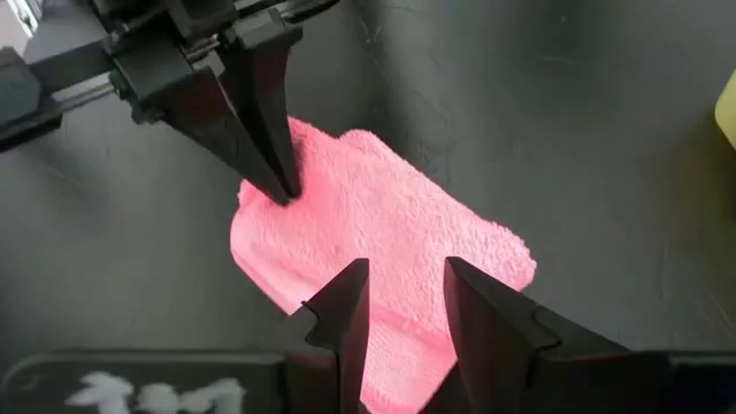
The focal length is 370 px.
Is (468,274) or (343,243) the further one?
(343,243)

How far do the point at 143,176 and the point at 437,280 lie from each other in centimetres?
23.6

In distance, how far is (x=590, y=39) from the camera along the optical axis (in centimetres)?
22.4

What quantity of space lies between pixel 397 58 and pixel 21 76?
203mm

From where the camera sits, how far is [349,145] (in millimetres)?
205

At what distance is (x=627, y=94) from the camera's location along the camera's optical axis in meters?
0.20

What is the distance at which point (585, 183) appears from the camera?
190 mm

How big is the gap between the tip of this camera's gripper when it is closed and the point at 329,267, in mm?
83

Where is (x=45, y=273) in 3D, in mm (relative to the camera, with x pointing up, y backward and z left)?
(-46, -264, 232)

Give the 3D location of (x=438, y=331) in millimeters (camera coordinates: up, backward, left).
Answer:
(-53, -161, -30)

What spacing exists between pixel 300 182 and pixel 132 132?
194 millimetres

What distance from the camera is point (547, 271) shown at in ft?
0.58

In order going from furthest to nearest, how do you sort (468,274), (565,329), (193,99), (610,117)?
(610,117) > (193,99) > (468,274) > (565,329)

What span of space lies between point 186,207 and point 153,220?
2.7cm

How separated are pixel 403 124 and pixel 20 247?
0.988 feet

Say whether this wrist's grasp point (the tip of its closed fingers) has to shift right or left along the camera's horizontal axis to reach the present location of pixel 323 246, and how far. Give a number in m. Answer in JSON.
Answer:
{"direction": "left", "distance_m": 0.034}

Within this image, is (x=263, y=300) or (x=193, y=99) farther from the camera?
(x=263, y=300)

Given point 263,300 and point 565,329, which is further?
point 263,300

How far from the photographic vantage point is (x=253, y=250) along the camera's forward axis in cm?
19.7

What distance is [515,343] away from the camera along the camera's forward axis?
6.3 cm

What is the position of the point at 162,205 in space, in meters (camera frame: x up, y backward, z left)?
(0.003, -0.261, 0.145)

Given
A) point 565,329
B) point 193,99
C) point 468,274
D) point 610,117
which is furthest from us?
point 610,117

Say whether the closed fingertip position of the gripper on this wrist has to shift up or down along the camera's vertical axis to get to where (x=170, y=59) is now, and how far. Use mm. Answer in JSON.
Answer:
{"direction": "up", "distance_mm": 76}

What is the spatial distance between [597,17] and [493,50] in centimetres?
6.4

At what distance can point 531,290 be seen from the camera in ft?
0.58

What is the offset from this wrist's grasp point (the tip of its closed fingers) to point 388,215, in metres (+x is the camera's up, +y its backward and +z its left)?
(0.015, -0.073, 0.002)

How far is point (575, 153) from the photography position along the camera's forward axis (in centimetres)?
19.8
